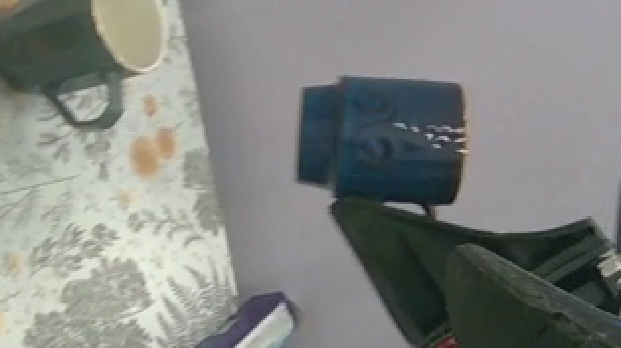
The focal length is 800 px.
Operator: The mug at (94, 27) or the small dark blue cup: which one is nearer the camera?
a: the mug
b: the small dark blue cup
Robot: b
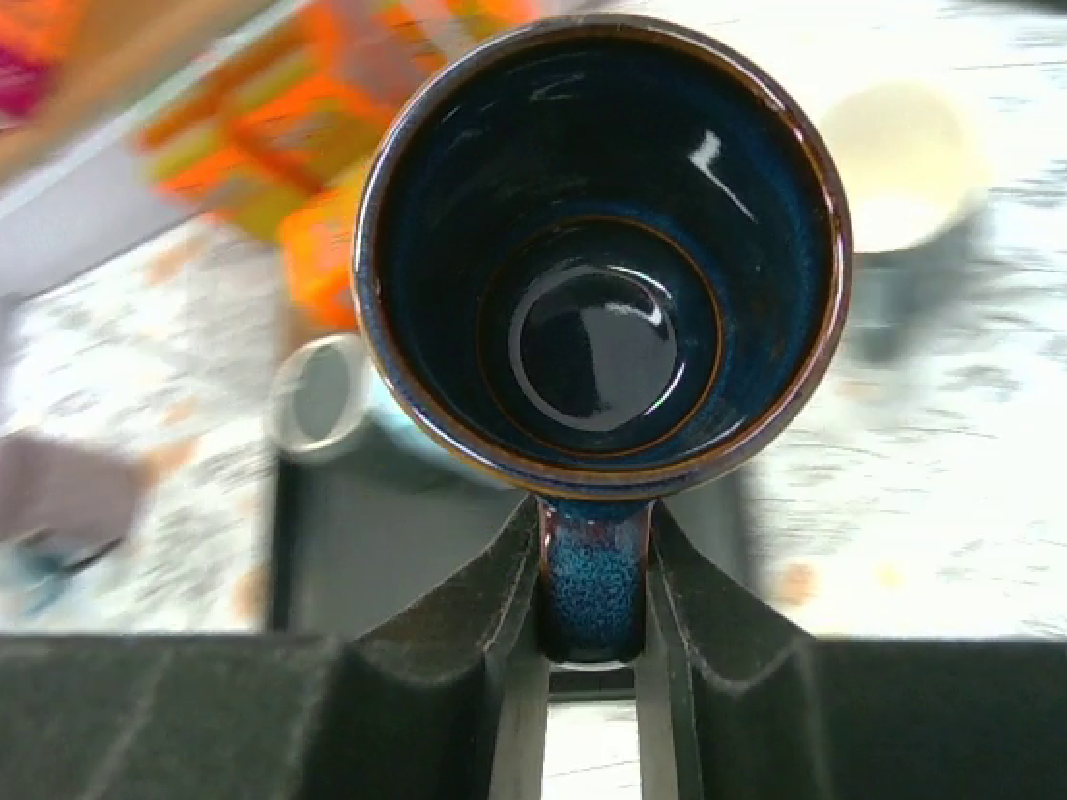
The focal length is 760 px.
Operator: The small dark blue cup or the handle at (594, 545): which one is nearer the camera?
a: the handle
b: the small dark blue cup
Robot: a
